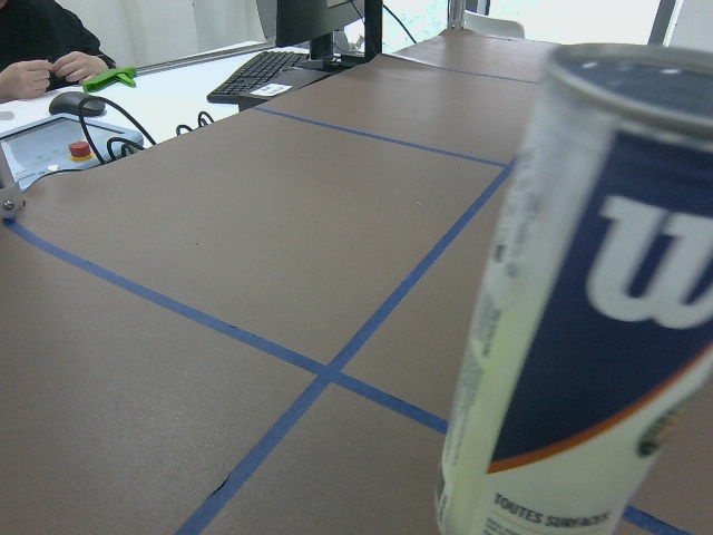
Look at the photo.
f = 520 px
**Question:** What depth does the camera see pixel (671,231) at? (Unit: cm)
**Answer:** 11.9 cm

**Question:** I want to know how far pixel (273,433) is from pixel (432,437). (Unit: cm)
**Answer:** 9.2 cm

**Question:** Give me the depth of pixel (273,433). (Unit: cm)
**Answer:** 29.9 cm

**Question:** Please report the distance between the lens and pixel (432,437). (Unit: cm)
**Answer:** 29.8 cm

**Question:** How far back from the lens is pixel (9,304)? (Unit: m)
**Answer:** 0.388 m

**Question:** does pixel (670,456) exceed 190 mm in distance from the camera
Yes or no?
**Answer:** yes

